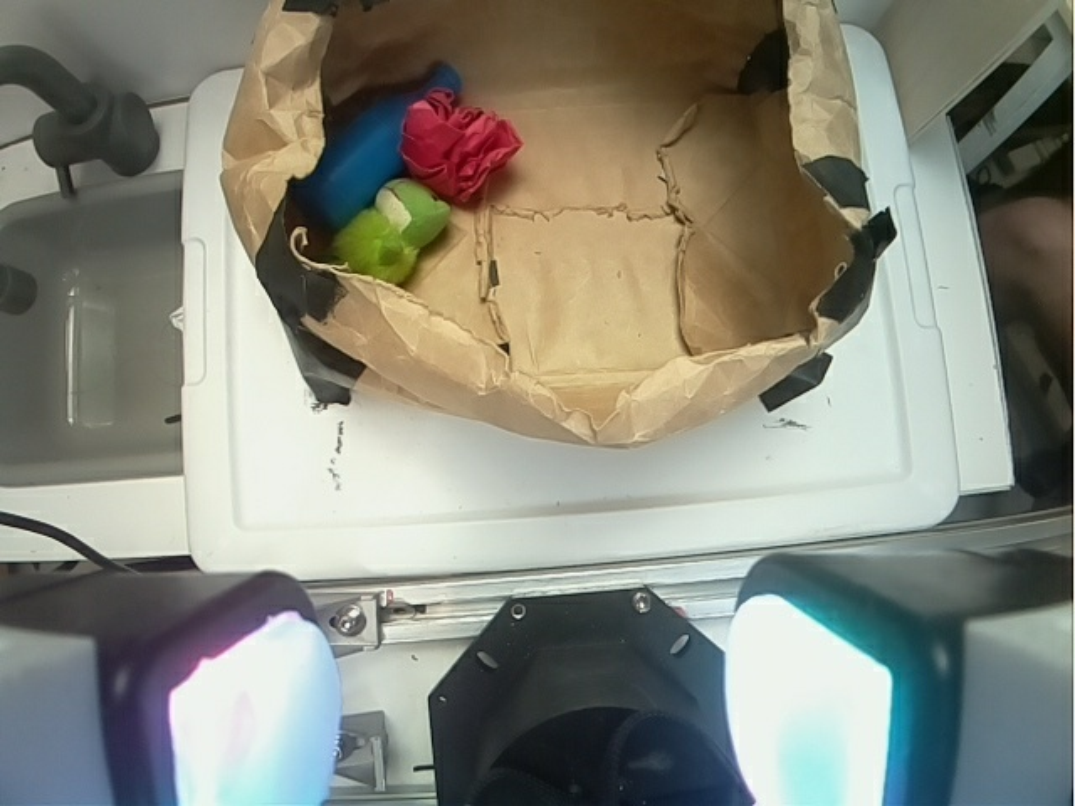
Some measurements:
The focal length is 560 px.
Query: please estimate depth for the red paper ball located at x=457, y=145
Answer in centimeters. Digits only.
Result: 26.4
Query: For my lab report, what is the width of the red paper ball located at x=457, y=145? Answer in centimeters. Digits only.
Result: 4.9
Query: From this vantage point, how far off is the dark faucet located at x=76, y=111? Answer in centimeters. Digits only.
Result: 28.0
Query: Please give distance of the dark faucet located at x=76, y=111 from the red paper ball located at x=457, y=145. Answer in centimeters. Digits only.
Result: 21.9
